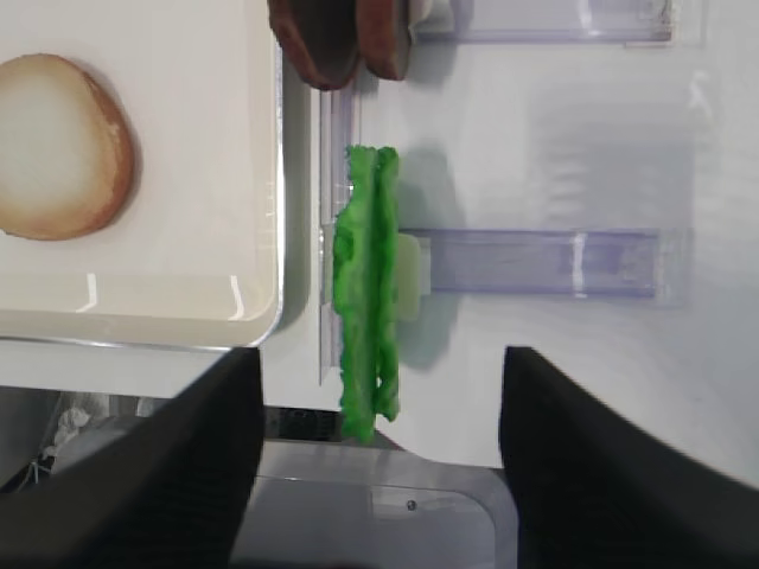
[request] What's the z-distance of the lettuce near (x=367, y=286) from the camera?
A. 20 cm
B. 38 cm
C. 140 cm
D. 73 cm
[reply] A
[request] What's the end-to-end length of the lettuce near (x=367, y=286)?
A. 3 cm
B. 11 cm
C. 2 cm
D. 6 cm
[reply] B
